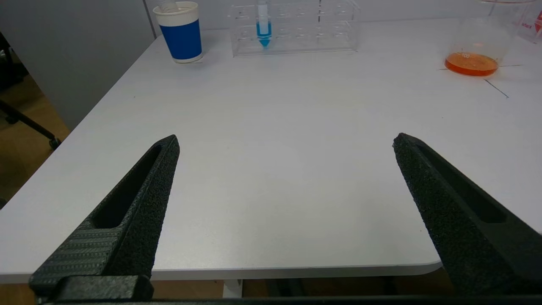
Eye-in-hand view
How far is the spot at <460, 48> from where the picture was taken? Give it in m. 0.432
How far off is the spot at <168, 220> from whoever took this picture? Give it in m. 0.254
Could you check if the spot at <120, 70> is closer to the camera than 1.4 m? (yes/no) Yes.
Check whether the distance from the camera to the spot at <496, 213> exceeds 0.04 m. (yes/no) Yes.
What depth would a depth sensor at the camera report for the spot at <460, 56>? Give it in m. 0.433
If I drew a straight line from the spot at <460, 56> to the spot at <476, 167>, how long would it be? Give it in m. 0.244
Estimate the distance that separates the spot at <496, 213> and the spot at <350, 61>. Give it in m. 0.455
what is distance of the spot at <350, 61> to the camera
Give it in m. 0.487
